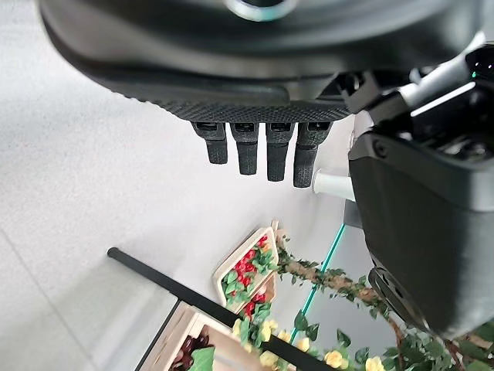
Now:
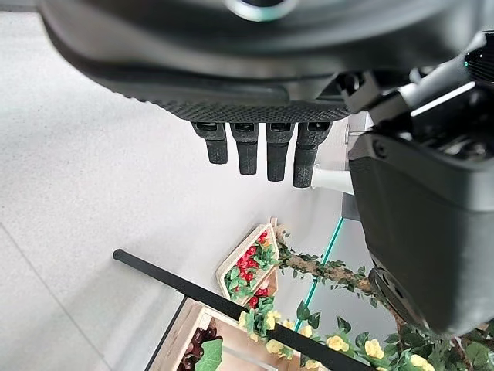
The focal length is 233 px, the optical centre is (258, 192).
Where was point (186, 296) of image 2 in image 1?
[179, 299]
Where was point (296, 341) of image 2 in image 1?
[293, 354]
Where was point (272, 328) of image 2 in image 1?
[267, 339]
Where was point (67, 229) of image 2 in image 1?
[61, 224]
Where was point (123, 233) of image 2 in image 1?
[119, 231]
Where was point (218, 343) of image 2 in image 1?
[210, 352]
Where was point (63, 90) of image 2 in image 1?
[64, 81]
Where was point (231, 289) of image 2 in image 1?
[228, 293]
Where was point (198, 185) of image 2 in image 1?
[199, 185]
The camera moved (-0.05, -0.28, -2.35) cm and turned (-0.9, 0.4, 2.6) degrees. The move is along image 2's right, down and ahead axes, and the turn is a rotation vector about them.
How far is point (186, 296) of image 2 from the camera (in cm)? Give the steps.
Match in image 1: (179, 299)
Lens distortion: small
Without the rotation = (179, 299) rotated by (0.9, -0.4, -2.6) degrees = (183, 298)
Shift in x = 183 - 186 = -3 px, too small to triangulate
Depth ~ 59.9 cm
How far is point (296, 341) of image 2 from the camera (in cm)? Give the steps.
Match in image 1: (293, 354)
Lens distortion: small
Without the rotation = (293, 354) rotated by (0.9, -0.4, -2.6) degrees = (298, 347)
Shift in y = 347 - 341 = 6 px, too small to triangulate
Depth ~ 45.6 cm
